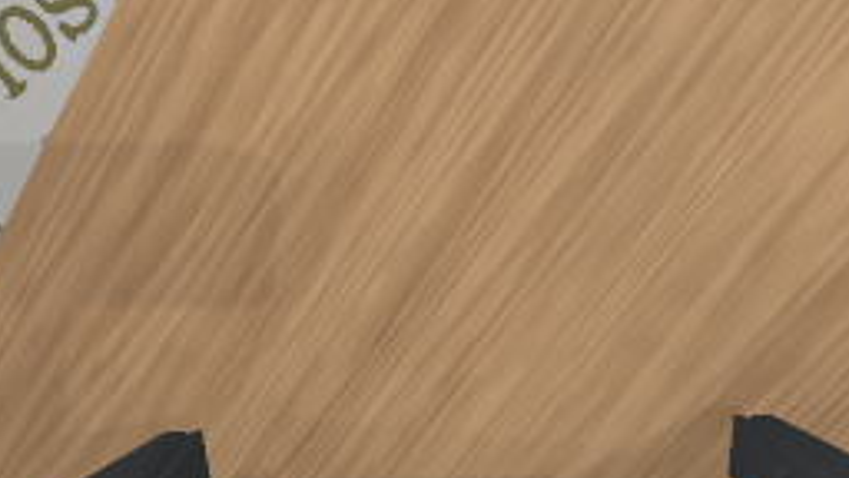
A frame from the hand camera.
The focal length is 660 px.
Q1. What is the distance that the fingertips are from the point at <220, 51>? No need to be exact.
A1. Close to 9 cm.

